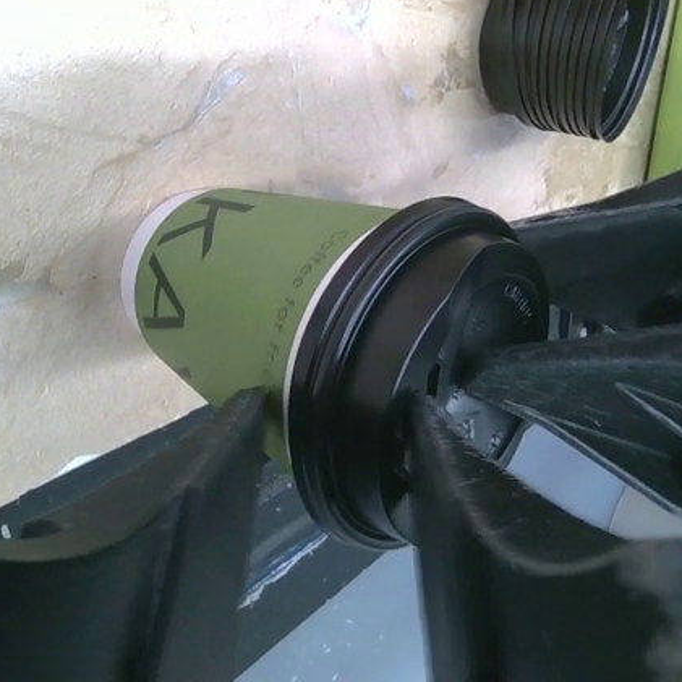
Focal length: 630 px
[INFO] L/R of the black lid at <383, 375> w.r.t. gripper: Right.
